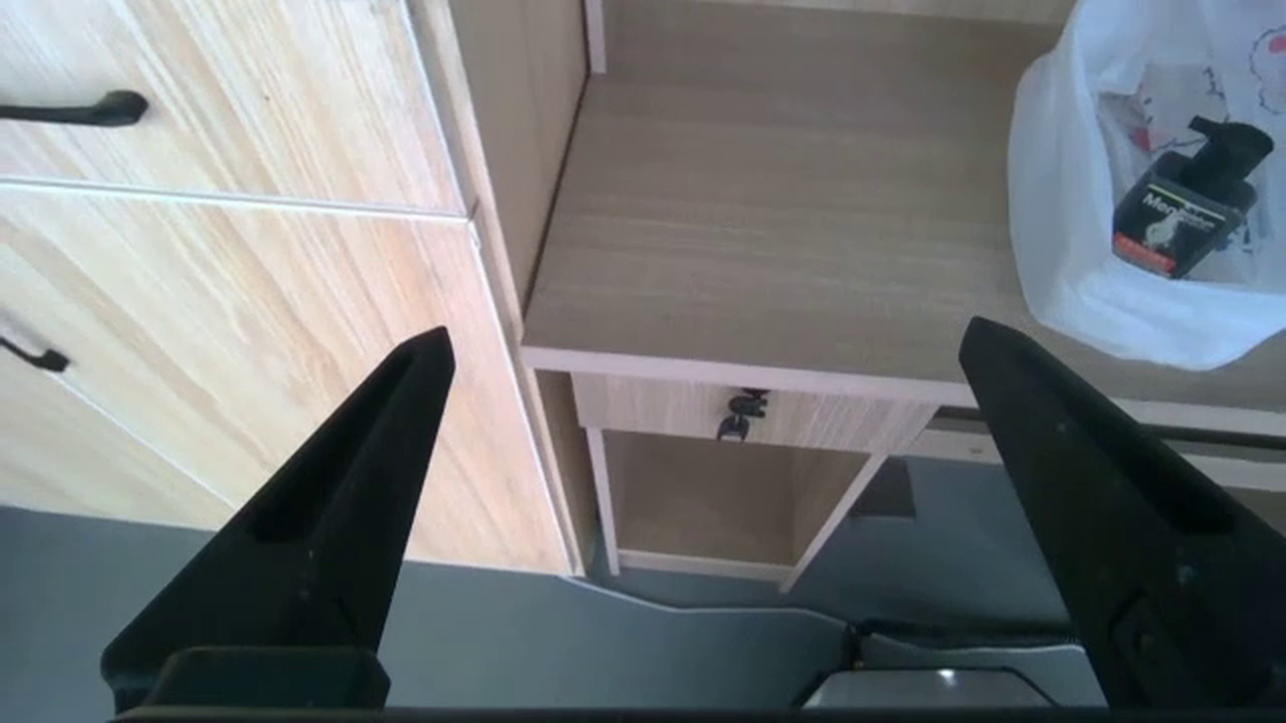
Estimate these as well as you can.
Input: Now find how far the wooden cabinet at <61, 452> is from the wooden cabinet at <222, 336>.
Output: 0.503 m
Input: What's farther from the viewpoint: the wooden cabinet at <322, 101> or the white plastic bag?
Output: The white plastic bag
